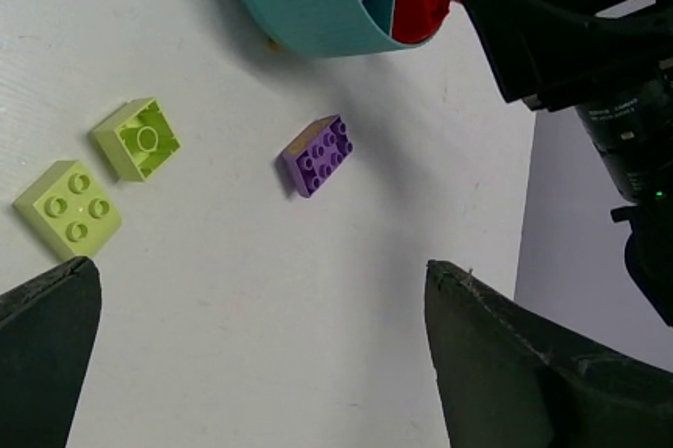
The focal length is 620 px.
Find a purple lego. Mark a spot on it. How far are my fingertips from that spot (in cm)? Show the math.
Where the fingertips would meet: at (259, 273), depth: about 14.9 cm
Purple lego: at (322, 144), depth: about 43.2 cm
Forward = object depth - fingertip depth = 43.2 - 14.9 = 28.3 cm
Right of the fingertips: about 3.4 cm
Down from the fingertips: about -5.9 cm
Total distance = sqrt(forward^2 + right^2 + down^2) = sqrt(28.3^2 + 3.4^2 + (-5.9)^2) = 29.1 cm
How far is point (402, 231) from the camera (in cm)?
56.3
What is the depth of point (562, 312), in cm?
80.2
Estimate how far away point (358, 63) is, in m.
0.50
